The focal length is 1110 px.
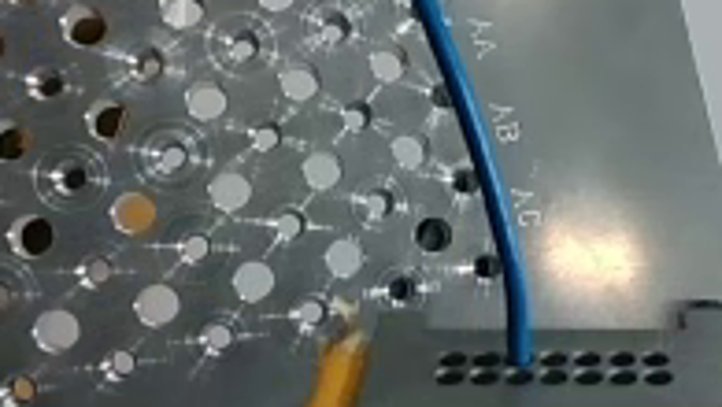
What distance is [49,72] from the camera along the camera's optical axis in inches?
9.61

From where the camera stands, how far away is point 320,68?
24.8cm

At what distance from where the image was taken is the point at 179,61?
24.6 centimetres

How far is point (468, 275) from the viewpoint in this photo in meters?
0.249

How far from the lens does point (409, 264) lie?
0.248 metres

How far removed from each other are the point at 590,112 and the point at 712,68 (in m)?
0.053

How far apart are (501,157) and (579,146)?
0.019 meters

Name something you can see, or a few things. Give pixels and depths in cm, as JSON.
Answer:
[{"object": "perforated table", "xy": [631, 24], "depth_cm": 25.6}]

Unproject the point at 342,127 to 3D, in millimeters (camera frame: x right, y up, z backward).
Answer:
(-4, 17, -248)

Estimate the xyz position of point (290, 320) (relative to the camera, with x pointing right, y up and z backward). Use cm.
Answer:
(-1.5, -2.5, -24.5)

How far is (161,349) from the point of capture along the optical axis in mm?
242

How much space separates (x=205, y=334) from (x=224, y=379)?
0.010 meters

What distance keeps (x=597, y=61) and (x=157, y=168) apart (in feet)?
0.330

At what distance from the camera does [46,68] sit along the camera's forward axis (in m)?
0.243

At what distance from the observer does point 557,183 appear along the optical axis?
0.827 feet
